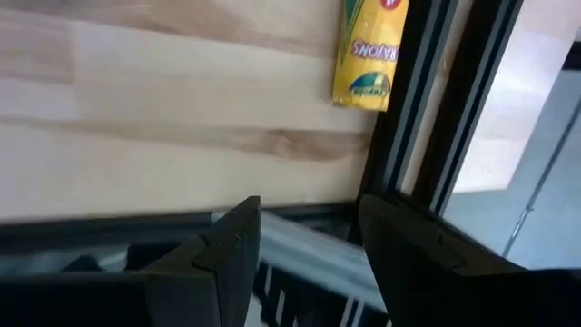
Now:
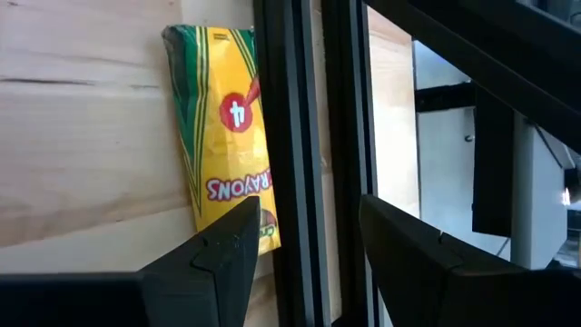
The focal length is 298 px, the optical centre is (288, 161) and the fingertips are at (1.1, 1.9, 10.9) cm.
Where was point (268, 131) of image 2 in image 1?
[407, 18]
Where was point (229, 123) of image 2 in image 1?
[382, 0]
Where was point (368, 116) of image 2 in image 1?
[502, 33]
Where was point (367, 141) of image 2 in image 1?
[491, 58]
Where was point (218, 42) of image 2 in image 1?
out of view
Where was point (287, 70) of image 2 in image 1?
out of view
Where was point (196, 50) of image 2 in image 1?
out of view
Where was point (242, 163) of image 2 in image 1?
[383, 33]
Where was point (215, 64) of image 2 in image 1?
out of view
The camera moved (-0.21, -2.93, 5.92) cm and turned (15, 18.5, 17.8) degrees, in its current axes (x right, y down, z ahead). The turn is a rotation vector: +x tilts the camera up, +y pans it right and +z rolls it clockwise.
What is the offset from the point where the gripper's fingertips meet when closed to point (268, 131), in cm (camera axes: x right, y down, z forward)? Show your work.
Same point in image 1: (407, 18)
Lens distortion: small, but the point shifts too little to triangulate reliably
Depth: about 14.5 cm
Right of the camera = (x - centre x) * depth / focal length = (268 - 288) * 14.5 / 298 = -1.0 cm
Down from the camera = (y - centre y) * depth / focal length = (131 - 161) * 14.5 / 298 = -1.5 cm
From the fingertips = (right, down, depth) - fingertips = (-1.0, -1.5, 14.5) - (1.1, 1.9, 10.9) = (-2.1, -3.4, 3.6) cm
If I closed now, would that point be between the fingertips? no
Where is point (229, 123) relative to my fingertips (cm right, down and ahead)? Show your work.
Same point in image 1: (382, 0)
Lens distortion: small, but the point shifts too little to triangulate reliably
Depth: about 11.4 cm
Right of the camera = (x - centre x) * depth / focal length = (229 - 288) * 11.4 / 298 = -2.3 cm
Down from the camera = (y - centre y) * depth / focal length = (123 - 161) * 11.4 / 298 = -1.5 cm
From the fingertips = (right, down, depth) - fingertips = (-2.3, -1.5, 11.4) - (1.1, 1.9, 10.9) = (-3.4, -3.4, 0.5) cm
If I closed now, would that point be between the fingertips? no
